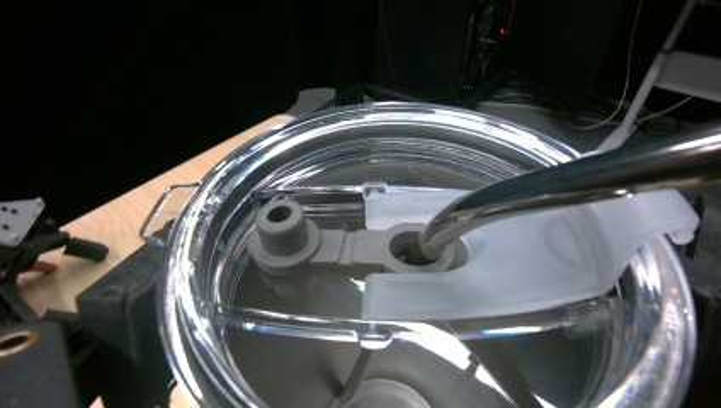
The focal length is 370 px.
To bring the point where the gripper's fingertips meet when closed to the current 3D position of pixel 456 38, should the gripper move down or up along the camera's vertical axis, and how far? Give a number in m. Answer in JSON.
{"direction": "up", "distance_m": 0.710}

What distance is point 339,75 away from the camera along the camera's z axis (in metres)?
1.67

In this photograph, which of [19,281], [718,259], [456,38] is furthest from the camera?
[456,38]

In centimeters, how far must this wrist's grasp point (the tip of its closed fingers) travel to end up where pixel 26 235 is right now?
45.6

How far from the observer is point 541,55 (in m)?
1.76

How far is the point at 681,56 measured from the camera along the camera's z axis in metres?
1.43

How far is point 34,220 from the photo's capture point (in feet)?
1.29

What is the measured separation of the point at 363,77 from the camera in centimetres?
170.5

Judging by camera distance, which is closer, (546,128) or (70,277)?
(70,277)

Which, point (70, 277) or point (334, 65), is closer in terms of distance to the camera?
point (70, 277)

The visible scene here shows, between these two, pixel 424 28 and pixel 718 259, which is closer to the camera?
pixel 718 259

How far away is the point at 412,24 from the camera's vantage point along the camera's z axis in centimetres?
158.1

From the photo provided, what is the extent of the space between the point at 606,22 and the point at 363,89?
3.272 ft

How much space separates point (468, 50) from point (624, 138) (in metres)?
0.79

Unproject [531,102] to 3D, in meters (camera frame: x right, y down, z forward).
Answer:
(0.895, -0.525, 1.919)

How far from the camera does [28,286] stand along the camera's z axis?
43.2 centimetres

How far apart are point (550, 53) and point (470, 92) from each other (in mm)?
388

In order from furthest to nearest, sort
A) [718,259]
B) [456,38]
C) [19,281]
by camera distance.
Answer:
[456,38], [718,259], [19,281]

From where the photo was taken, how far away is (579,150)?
160.8cm

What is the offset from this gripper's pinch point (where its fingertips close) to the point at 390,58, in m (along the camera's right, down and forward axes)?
(0.132, -0.675, 1.591)

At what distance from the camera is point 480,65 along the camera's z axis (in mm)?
1840

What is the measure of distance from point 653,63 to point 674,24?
0.461 feet

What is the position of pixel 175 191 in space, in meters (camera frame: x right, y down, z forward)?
(-0.274, -0.018, 0.549)

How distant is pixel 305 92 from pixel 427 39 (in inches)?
24.90

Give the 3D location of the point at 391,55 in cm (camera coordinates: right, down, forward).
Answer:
(14.8, -68.1, 169.3)

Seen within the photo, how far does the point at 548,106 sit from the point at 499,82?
0.929ft

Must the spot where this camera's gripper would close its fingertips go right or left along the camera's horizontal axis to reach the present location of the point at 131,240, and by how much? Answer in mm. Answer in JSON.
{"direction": "left", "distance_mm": 307}
